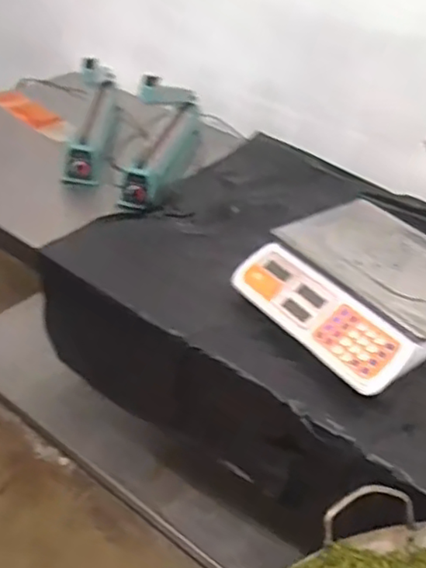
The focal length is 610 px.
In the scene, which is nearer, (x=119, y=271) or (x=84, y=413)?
(x=119, y=271)

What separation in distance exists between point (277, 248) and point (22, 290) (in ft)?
5.845

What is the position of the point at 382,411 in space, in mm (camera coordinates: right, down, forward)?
(252, 190, 902)

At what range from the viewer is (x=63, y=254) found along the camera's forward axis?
110.7 centimetres

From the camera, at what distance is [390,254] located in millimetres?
1046

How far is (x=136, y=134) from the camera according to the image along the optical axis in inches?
63.96

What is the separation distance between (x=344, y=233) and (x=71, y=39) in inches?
49.32

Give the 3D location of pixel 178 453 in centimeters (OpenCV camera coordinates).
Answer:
(-8.7, 43.5, 153.1)

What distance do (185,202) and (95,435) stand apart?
67.8cm

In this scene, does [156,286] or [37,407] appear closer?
[156,286]

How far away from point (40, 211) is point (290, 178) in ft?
2.677

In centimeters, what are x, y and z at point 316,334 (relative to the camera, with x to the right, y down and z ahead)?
(16.1, 8.0, 95.5)

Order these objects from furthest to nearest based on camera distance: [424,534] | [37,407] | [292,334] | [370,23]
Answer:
[37,407] → [370,23] → [292,334] → [424,534]

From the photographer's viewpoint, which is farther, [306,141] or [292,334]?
[306,141]

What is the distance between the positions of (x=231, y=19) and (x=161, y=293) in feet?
2.685

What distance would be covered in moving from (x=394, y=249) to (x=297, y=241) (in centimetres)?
16.9

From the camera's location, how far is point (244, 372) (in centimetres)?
94.4

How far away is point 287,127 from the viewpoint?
1.552 metres

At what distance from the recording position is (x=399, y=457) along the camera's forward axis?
32.85 inches

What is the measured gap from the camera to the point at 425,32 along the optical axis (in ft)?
4.215

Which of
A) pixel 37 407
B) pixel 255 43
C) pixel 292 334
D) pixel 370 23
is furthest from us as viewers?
pixel 37 407

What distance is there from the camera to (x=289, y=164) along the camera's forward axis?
148.7cm

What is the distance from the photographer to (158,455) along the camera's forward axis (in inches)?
60.88
